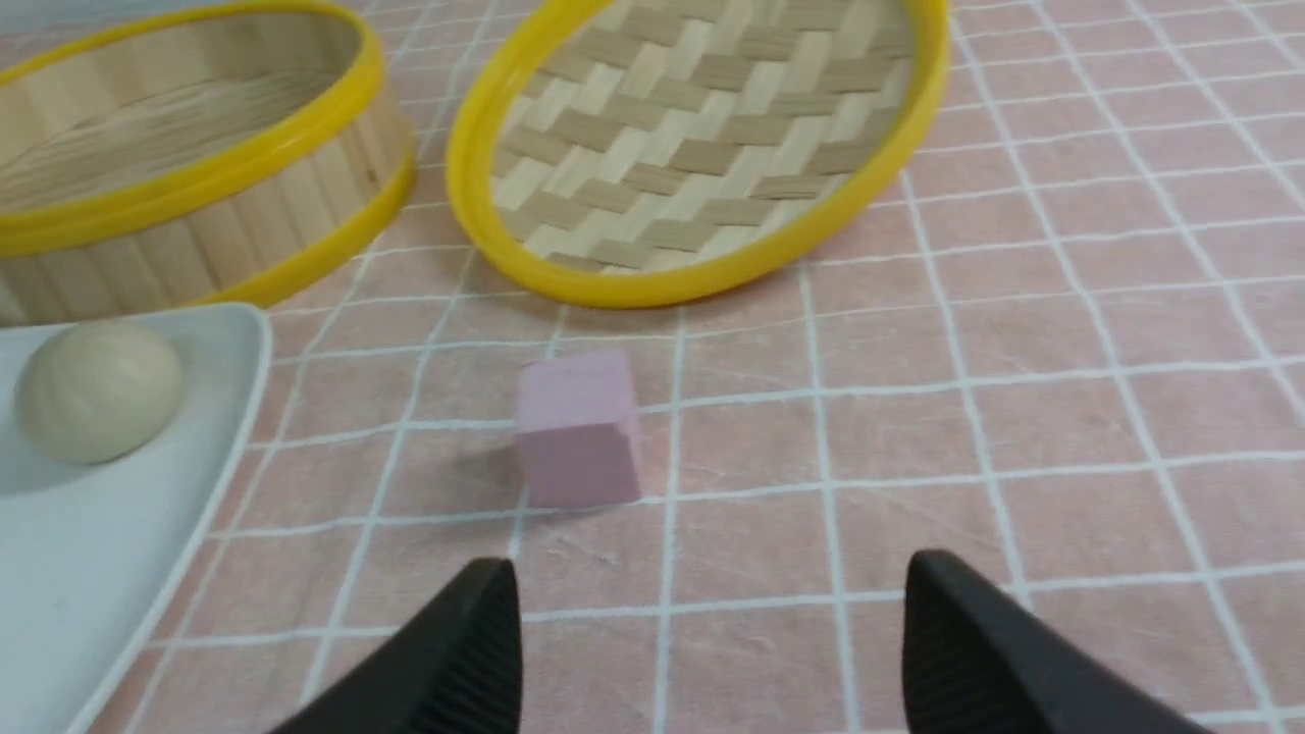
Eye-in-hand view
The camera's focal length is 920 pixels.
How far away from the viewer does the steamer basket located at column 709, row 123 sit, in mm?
420
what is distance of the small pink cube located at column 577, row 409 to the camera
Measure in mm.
273
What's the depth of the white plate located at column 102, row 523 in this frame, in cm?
30.5
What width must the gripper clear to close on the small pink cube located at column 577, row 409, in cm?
3.5
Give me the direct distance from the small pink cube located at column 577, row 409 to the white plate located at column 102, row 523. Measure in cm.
16.7
